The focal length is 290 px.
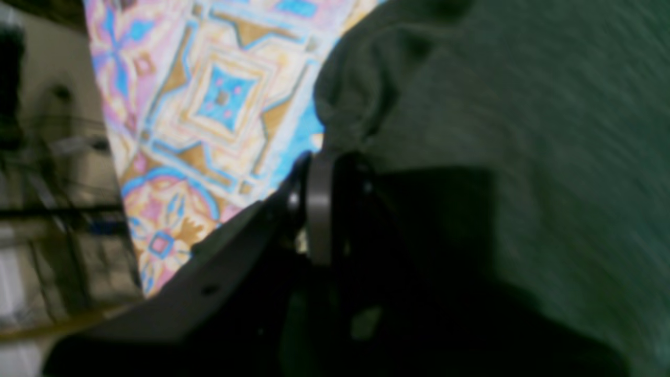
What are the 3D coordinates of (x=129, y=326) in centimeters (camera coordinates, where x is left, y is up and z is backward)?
(3.3, -2.2, -4.5)

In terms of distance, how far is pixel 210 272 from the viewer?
61mm

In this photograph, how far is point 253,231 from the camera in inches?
3.02

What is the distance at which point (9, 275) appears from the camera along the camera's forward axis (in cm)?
126.2

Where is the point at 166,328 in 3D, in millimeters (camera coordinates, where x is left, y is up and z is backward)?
(27, -22, -45)

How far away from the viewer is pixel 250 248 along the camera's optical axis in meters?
0.069

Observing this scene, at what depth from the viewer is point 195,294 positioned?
0.054 meters

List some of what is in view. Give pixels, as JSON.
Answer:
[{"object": "T-shirt", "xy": [498, 104]}]

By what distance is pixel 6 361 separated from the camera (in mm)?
1045

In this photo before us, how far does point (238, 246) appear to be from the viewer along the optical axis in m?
0.071

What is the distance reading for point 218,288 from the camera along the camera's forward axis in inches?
2.20
